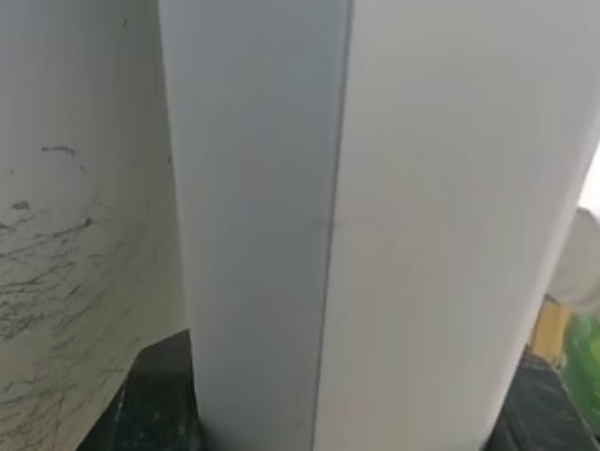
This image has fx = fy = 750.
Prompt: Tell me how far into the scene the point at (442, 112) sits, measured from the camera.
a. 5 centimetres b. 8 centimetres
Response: a. 5 centimetres

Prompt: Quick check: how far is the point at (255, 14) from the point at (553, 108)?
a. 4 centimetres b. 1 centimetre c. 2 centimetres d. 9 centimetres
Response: c. 2 centimetres

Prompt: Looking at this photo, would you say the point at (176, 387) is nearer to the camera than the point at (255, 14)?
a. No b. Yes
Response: a. No

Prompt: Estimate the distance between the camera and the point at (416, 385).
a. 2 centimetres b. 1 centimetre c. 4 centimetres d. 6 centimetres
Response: d. 6 centimetres

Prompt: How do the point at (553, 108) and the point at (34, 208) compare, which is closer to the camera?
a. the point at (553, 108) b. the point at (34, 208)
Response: a. the point at (553, 108)

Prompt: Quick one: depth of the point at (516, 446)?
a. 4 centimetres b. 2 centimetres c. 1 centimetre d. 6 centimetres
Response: d. 6 centimetres

